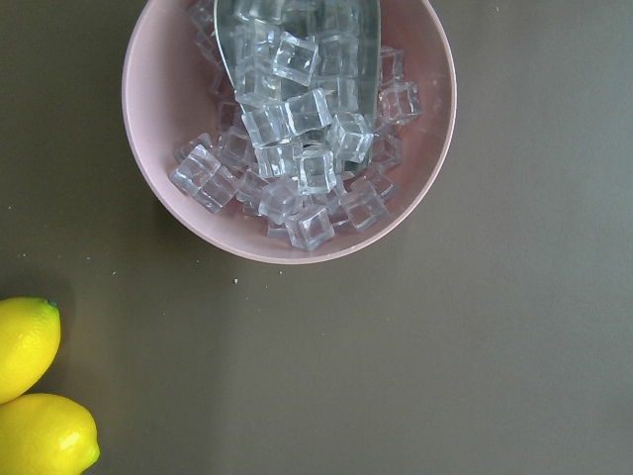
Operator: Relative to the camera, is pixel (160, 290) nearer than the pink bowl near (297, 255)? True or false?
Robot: false
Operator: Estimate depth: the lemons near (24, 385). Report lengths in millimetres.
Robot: Close to 329 mm.
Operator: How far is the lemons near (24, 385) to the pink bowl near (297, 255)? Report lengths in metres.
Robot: Around 0.225 m.
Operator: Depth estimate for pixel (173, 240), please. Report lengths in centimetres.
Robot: It's roughly 36.9 cm from the lens.
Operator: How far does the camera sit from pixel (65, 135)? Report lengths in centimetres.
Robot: 36.2 cm.
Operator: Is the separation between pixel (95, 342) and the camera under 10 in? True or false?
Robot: false
